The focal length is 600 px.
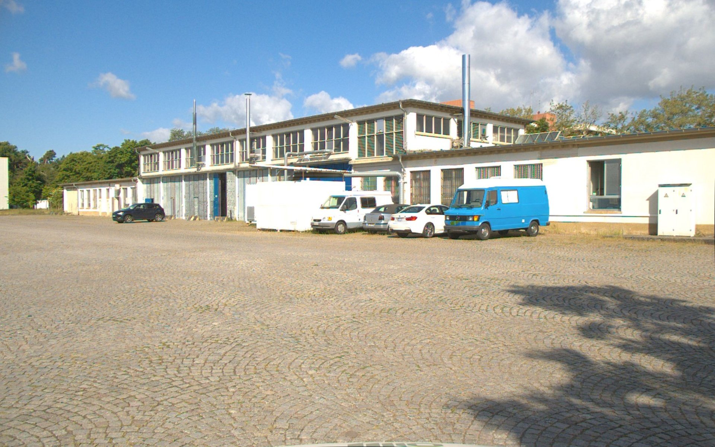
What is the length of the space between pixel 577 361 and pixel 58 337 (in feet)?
19.1

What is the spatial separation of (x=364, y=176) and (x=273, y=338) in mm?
28537

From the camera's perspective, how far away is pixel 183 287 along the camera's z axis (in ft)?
35.2

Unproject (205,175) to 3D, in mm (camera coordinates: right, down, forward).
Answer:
(-14685, -3945, 55748)

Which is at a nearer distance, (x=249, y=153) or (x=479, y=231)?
(x=479, y=231)

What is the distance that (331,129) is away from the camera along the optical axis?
45.0 meters

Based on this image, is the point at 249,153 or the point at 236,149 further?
the point at 236,149

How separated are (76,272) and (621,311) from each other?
1107 cm

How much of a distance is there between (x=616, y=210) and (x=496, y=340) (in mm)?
21775

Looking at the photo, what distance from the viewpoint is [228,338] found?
22.9 feet

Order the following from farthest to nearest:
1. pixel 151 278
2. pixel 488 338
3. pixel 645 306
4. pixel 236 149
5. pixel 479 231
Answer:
1. pixel 236 149
2. pixel 479 231
3. pixel 151 278
4. pixel 645 306
5. pixel 488 338

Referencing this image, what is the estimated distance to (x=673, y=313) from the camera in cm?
910

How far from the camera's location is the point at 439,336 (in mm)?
7488

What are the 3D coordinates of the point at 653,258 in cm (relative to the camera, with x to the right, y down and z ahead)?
(818, 104, 1696)

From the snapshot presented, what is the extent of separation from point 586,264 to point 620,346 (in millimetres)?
8794

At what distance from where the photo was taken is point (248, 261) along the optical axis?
607 inches

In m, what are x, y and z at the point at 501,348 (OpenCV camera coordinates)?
(1.58, 1.40, 6.88)

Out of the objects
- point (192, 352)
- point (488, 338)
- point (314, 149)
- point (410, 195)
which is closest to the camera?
point (192, 352)

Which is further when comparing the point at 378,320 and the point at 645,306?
the point at 645,306

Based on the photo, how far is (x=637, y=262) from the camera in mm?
16027

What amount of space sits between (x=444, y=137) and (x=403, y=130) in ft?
10.3

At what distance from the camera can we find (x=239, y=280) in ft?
38.5

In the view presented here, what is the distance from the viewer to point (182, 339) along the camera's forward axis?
6.92 metres
